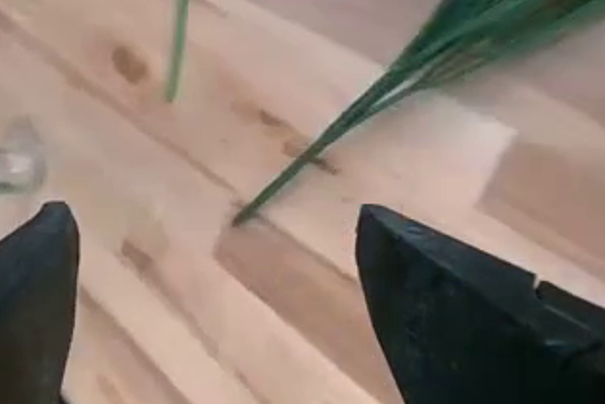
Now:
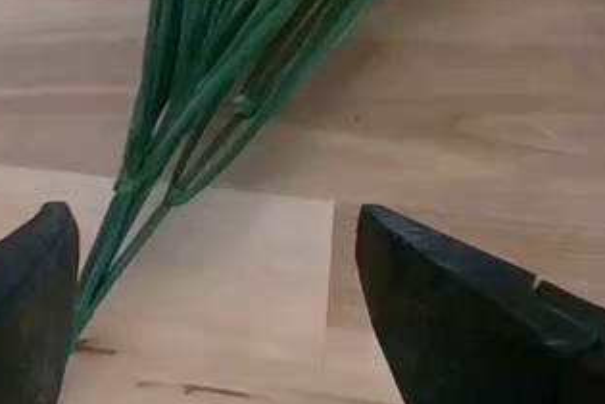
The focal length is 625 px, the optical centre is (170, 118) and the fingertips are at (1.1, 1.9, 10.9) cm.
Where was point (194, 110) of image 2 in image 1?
[454, 40]
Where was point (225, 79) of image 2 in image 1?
[481, 29]
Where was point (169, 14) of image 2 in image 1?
out of view
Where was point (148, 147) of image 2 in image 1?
[418, 51]
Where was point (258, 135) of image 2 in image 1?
[481, 70]
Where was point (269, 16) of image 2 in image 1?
[521, 3]
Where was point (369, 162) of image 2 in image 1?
[546, 114]
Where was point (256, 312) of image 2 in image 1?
[433, 184]
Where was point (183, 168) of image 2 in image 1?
[429, 74]
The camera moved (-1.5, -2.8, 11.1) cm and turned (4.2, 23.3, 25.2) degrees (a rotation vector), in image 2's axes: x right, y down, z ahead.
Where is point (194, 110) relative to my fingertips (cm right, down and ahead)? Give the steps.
In image 1: (454, 40)
Lens distortion: small
Without the rotation = (454, 40) rotated by (-4.2, -23.3, -25.2) degrees = (144, 39)
Disparity in y = 39 - 110 = -71 px
Pixels from centre = 39 - 118 = -79 px
Depth = (focal length * move down - pixels from centre * move ahead) / disparity = (625 * (-2.8) - (-79) * 11.1) / (-71) = (-1750 - (-876.9)) / (-71) = -873.1 / (-71) = 12.3 cm
Right of the camera = (x - centre x) * depth / focal length = (194 - 170) * 12.3 / 625 = 0.5 cm
Down from the camera = (y - centre y) * depth / focal length = (110 - 118) * 12.3 / 625 = -0.2 cm
Offset = (right, down, depth) - fingertips = (0.5, -0.2, 12.3) - (1.1, 1.9, 10.9) = (-0.6, -2.1, 1.4) cm
Would the fingertips close on that exact spot? no
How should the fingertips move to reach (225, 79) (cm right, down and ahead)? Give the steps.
In image 1: (481, 29)
Lens distortion: small
Without the rotation = (481, 29) rotated by (-4.2, -23.3, -25.2) degrees = (161, 22)
Disparity in x = 161 - 225 = -64 px
Pixels from centre = 161 - 170 = -9 px
Depth = (focal length * move right - pixels from centre * move ahead) / disparity = (625 * (-1.5) - (-9) * 11.1) / (-64) = (-937.5 - (-99.9)) / (-64) = -837.6 / (-64) = 13.1 cm
Right of the camera = (x - centre x) * depth / focal length = (225 - 170) * 13.1 / 625 = 1.2 cm
Down from the camera = (y - centre y) * depth / focal length = (79 - 118) * 13.1 / 625 = -0.8 cm
Offset = (right, down, depth) - fingertips = (1.2, -0.8, 13.1) - (1.1, 1.9, 10.9) = (0.1, -2.7, 2.2) cm
Would the fingertips close on that exact spot? no
